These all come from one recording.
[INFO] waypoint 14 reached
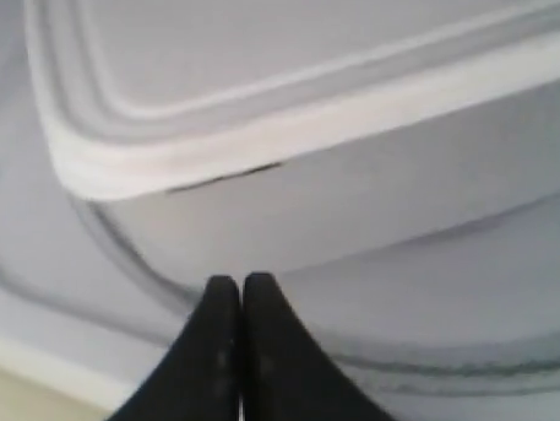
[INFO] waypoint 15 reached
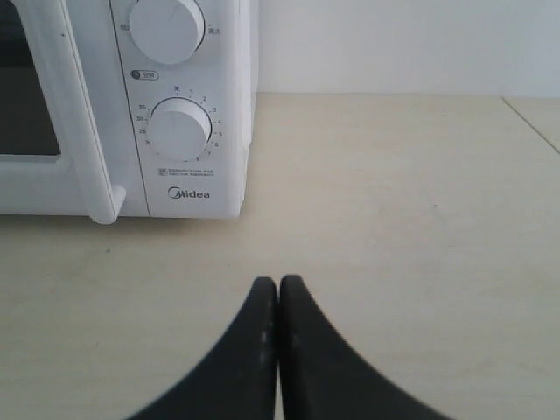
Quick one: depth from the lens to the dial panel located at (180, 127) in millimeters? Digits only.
316

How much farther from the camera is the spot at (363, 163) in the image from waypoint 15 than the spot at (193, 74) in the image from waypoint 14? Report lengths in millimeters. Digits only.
404

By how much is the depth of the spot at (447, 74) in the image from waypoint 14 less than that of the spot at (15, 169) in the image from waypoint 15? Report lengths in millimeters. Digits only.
259

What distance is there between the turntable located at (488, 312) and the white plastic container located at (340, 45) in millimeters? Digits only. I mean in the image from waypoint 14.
77

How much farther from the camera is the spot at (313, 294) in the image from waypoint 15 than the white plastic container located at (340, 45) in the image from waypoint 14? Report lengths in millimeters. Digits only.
237

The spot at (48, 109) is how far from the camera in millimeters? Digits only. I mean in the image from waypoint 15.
307

